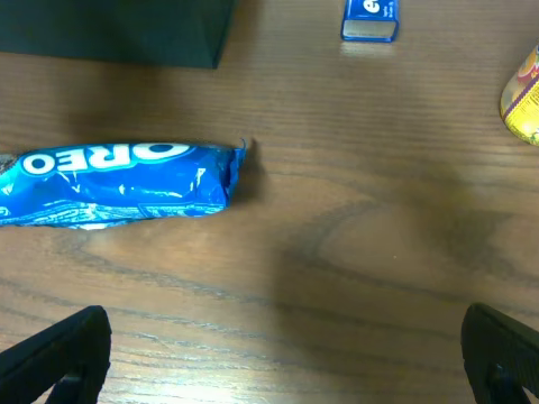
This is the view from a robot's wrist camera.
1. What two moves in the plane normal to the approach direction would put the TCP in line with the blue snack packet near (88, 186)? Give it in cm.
left: 9.8, up: 0.1
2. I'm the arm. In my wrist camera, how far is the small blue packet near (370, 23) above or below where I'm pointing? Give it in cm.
up: 7.9
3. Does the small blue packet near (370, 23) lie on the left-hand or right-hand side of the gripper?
right
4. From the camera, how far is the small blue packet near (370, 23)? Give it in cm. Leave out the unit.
25.0
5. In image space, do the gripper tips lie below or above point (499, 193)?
below
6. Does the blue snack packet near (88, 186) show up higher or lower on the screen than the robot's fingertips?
higher
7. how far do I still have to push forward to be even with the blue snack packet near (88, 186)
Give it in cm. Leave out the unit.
9.7
